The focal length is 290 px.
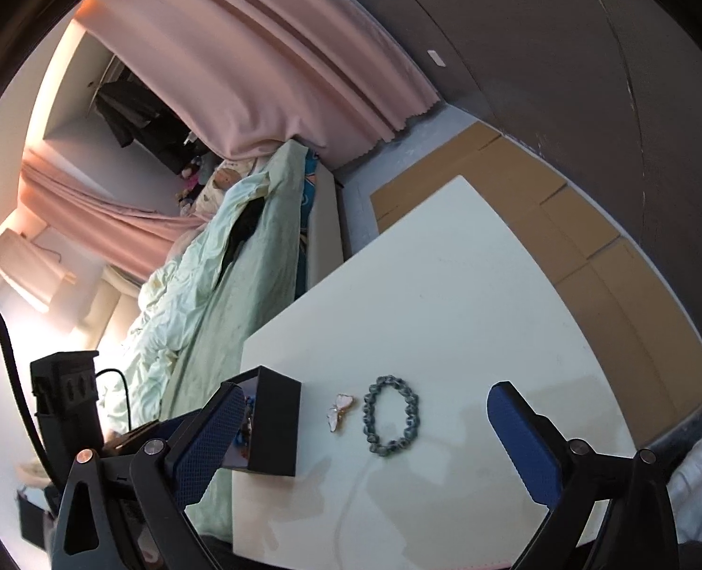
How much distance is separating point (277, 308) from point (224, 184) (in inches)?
59.12

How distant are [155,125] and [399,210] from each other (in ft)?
6.628

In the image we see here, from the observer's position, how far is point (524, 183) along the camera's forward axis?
784 millimetres

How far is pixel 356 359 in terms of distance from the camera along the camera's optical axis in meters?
0.289

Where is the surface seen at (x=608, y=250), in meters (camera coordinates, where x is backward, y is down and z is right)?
(-0.490, -0.097, 0.617)

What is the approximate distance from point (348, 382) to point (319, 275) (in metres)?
0.608

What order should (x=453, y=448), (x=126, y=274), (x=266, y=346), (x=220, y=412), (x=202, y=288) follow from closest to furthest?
(x=220, y=412)
(x=453, y=448)
(x=266, y=346)
(x=202, y=288)
(x=126, y=274)

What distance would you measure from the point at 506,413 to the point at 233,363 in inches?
20.06

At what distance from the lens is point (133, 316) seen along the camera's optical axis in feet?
6.631

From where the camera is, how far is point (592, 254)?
52.0 cm

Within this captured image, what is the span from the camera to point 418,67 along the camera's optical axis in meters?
1.276

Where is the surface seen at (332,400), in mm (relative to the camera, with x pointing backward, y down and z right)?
(-282, 118, -19)

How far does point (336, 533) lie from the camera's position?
186 mm

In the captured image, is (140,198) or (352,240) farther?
(140,198)

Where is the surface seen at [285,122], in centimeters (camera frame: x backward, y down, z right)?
(-145.8, -93.7, -38.2)

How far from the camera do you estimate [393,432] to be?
0.214 metres

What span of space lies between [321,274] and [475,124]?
103.9 cm

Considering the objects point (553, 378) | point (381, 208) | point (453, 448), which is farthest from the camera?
point (381, 208)

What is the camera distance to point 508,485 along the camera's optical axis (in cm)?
12.9

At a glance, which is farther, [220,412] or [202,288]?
[202,288]

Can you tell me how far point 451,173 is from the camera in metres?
1.082

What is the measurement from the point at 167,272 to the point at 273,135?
0.969 m

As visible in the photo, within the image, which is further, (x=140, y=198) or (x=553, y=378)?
(x=140, y=198)
